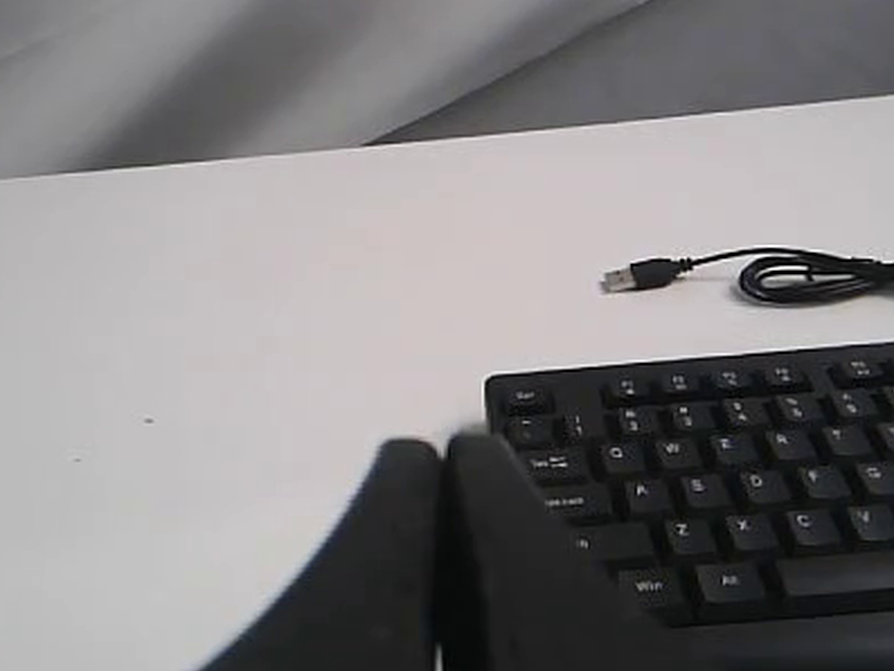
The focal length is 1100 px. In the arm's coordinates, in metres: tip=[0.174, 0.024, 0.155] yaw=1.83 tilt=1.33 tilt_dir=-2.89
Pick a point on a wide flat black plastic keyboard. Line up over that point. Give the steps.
Wide flat black plastic keyboard: pixel (865, 476)
Going straight down, the gripper lands: below the picture
Offset right in the picture ≈ 0.148 m
Offset up in the picture ≈ 0.184 m
Picture right, in the arm's axes = (cos(yaw), sin(yaw)) = (cos(1.83), sin(1.83)) = (-0.256, 0.967)
Picture up, in the arm's axes = (-sin(yaw), cos(yaw)) = (-0.967, -0.256)
Move = offset right × picture right + offset up × picture up = 0.148 × (-0.256, 0.967) + 0.184 × (-0.967, -0.256) = (-0.216, 0.096) m
Target = tip + move = (0.174, 0.024) + (-0.216, 0.096) = (-0.042, 0.120) m
Length of the move = √((-0.216)² + 0.096²) = 0.236 m
Lined up before moving (within 0.02 m)? 0.236 ≥ 0.02, so no
